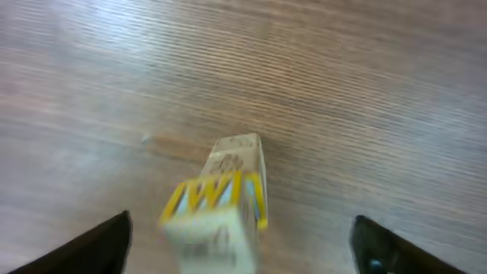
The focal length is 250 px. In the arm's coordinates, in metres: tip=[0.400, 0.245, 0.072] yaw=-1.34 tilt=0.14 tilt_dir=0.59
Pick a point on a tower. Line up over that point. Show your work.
Tower: at (221, 196)
Spot straight below the gripper: (240, 226)
Offset right in the image ≈ -0.007 m
Offset up in the image ≈ 0.012 m
Image right, in the arm's axes = (cos(yaw), sin(yaw)) = (cos(-1.34), sin(-1.34)) = (0.229, -0.973)
Image up, in the arm's axes = (-sin(yaw), cos(yaw)) = (0.973, 0.229)
Move = offset right · image right + offset up · image up = -0.007 · (0.229, -0.973) + 0.012 · (0.973, 0.229) = (0.010, 0.010) m
New position = tip + move = (0.400, 0.245) + (0.010, 0.010) = (0.410, 0.255) m
Distance to move = √(0.010² + 0.010²) = 0.014 m
Lined up before the move (within 0.02 m)? 0.014 < 0.02, so yes
